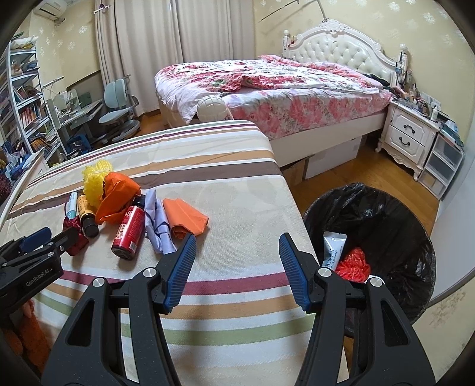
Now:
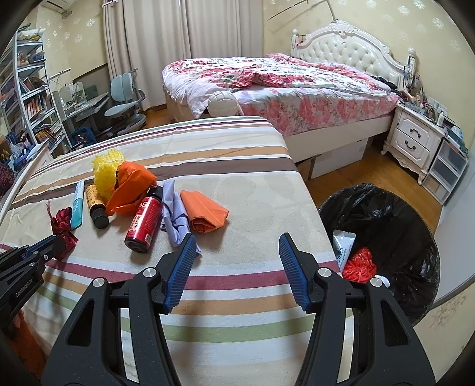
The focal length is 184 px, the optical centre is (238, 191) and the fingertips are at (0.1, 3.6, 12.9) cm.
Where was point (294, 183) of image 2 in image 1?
[277, 188]
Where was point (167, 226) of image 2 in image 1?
[149, 234]
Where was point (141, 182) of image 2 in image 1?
[126, 191]
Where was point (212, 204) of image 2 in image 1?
[193, 211]
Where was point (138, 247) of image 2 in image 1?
[124, 255]
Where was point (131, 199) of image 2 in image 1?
[117, 208]
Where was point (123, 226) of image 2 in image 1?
[112, 235]
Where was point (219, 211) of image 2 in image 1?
[200, 218]
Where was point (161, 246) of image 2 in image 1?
[146, 253]
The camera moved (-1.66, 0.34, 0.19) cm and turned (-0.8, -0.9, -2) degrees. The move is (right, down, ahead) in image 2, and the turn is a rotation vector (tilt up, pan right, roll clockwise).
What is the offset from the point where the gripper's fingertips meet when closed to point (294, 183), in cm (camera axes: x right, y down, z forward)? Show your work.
In image 1: (277, 188)
Lens distortion: too large to triangulate
Estimated depth ≈ 20.3 cm
Right of the camera ≈ 6.5 cm
Down from the camera ≈ -0.9 cm
Offset = (right, down, depth) - fingertips = (6.5, -0.9, 20.3) - (0.1, 3.6, 12.9) = (6.4, -4.5, 7.4) cm
Would the fingertips close on that exact spot? no
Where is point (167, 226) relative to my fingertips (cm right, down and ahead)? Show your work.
In image 1: (149, 234)
Lens distortion: too large to triangulate
Estimated depth ≈ 13.8 cm
Right of the camera ≈ -5.7 cm
Down from the camera ≈ 2.8 cm
Offset = (right, down, depth) - fingertips = (-5.7, 2.8, 13.8) - (0.1, 3.6, 12.9) = (-5.8, -0.8, 0.9) cm
Would the fingertips close on that exact spot? no
